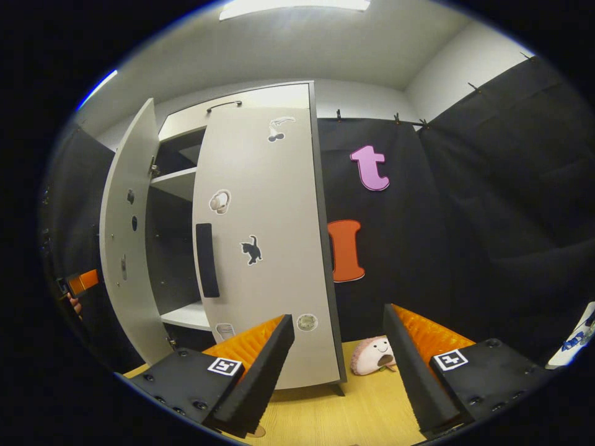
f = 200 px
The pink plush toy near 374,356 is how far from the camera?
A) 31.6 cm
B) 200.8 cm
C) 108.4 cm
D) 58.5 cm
D
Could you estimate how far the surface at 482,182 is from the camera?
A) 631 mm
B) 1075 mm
A
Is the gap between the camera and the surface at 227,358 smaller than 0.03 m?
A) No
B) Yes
A
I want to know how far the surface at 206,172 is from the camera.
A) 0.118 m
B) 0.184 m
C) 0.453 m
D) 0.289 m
C
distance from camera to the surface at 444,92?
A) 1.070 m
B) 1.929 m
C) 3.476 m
A
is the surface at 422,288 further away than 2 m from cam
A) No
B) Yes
A
